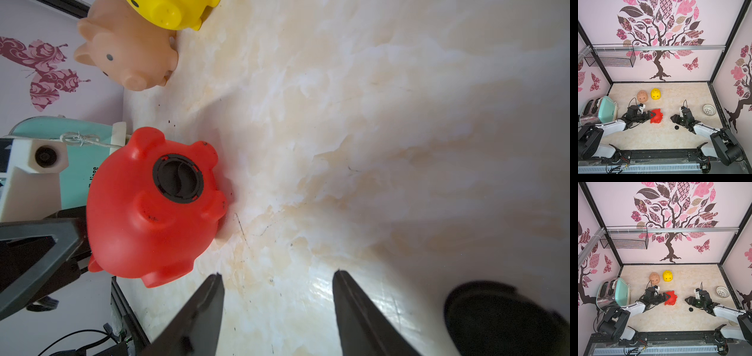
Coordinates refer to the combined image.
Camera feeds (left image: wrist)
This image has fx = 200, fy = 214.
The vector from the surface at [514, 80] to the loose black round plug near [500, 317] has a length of 8.5 centimetres.
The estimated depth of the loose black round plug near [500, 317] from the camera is 7.5 centimetres.
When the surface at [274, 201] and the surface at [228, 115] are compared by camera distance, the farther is the surface at [228, 115].
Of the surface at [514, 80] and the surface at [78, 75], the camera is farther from the surface at [78, 75].
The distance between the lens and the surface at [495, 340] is 7.6 centimetres.
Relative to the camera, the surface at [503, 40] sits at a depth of 8.1 centimetres.
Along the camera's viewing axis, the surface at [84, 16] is 57.0 centimetres out.
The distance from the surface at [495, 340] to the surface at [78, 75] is 87.8 centimetres.
